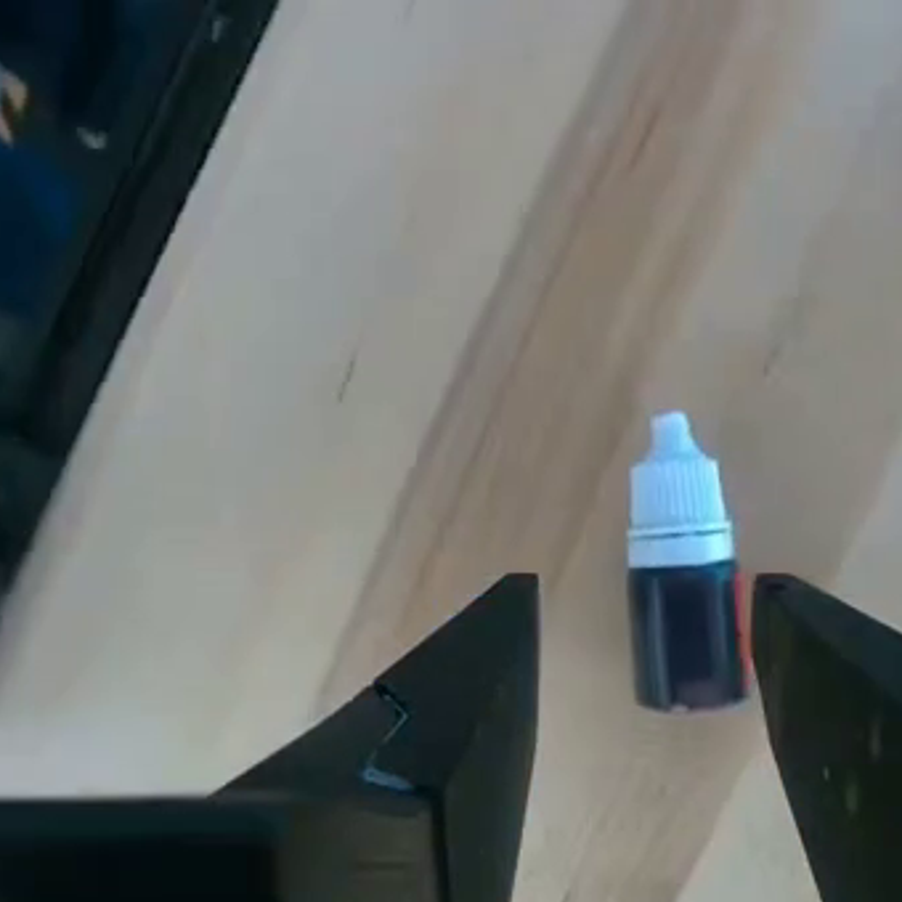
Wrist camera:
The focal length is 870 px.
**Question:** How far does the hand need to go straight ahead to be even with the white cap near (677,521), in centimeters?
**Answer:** 2.2 cm

